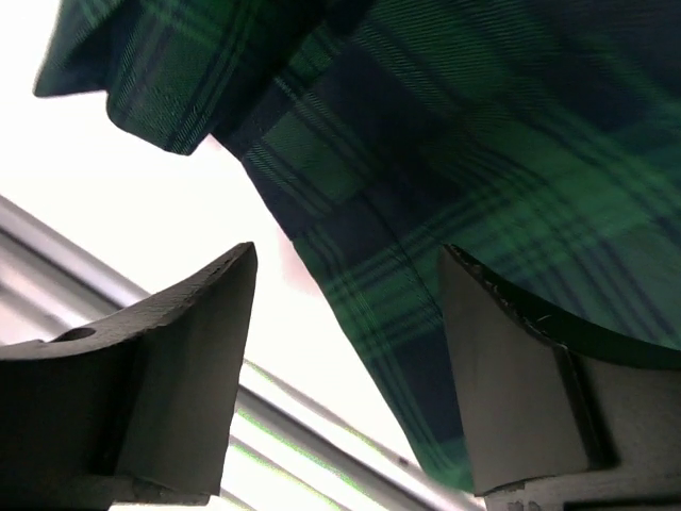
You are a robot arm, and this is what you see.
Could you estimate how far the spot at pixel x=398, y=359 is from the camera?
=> Roughly 182 mm
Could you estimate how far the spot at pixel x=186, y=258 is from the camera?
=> Roughly 217 mm
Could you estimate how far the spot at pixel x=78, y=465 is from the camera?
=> Roughly 61 mm
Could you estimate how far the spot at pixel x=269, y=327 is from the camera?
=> Roughly 215 mm
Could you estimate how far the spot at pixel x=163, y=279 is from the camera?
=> Roughly 217 mm
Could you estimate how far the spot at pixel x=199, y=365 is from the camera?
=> Roughly 99 mm
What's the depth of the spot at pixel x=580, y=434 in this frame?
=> Roughly 60 mm
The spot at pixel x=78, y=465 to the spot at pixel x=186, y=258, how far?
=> Roughly 163 mm
